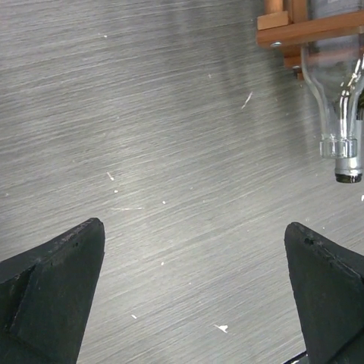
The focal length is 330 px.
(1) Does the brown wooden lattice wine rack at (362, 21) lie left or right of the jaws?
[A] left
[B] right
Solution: B
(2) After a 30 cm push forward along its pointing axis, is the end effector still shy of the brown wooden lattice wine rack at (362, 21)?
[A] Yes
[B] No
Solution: B
